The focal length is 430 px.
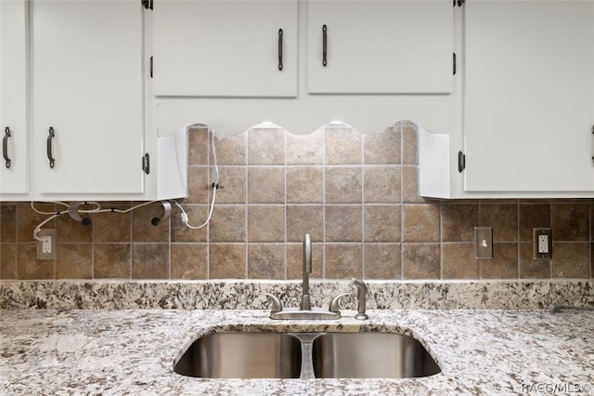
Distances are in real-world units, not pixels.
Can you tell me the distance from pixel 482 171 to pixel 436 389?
73cm

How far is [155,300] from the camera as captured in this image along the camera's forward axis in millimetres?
1756

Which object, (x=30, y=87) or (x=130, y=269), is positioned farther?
(x=130, y=269)

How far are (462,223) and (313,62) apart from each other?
2.93ft

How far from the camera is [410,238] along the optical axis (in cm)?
177

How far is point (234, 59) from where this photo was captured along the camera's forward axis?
1.45m

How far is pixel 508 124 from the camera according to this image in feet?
4.75

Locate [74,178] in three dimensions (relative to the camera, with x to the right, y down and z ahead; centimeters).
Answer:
(-75, -7, 146)

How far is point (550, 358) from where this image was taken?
4.06 feet

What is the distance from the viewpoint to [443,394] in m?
1.03

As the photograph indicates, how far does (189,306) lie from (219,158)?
0.61 metres

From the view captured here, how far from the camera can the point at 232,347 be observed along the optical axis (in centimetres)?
160

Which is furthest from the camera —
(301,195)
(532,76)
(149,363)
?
(301,195)

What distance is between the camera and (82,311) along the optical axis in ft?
5.65

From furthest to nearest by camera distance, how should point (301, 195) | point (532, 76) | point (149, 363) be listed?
point (301, 195) > point (532, 76) > point (149, 363)

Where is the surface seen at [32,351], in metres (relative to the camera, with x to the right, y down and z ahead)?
(-0.79, 0.46, 1.30)

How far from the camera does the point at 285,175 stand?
1777 mm

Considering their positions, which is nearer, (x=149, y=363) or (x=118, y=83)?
(x=149, y=363)

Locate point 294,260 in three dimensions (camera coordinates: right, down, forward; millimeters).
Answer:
(-9, 255, 1771)

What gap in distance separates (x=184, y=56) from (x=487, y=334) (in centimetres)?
137

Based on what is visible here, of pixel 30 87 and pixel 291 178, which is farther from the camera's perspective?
pixel 291 178

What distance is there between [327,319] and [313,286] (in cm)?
16

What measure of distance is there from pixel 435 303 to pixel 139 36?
58.1 inches
